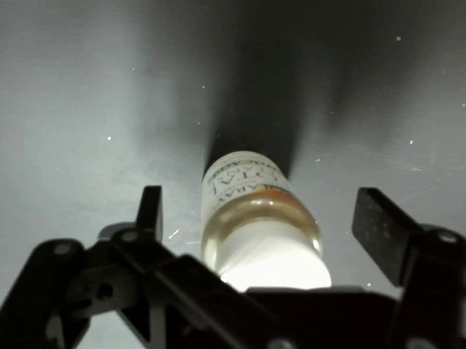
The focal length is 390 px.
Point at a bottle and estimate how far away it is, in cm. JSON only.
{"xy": [261, 243], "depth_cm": 13.1}
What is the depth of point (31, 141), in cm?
23.8
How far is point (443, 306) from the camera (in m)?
0.081
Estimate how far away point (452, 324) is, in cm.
7.5
